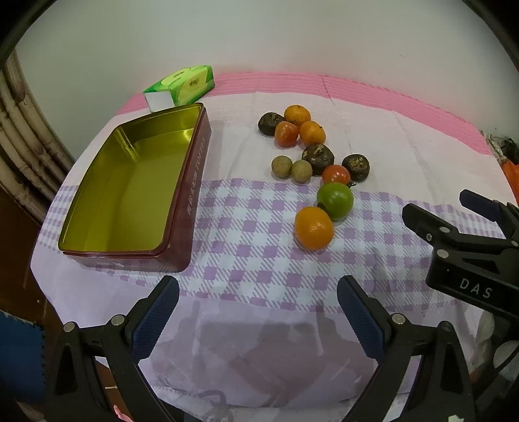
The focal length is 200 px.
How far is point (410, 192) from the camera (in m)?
0.207
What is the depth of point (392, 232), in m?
0.184
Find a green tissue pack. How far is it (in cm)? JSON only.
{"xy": [180, 84], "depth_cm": 29.7}
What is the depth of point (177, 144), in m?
0.275
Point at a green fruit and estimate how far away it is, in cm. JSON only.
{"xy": [334, 200], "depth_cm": 17.5}
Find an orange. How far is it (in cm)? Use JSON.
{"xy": [313, 228], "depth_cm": 16.3}
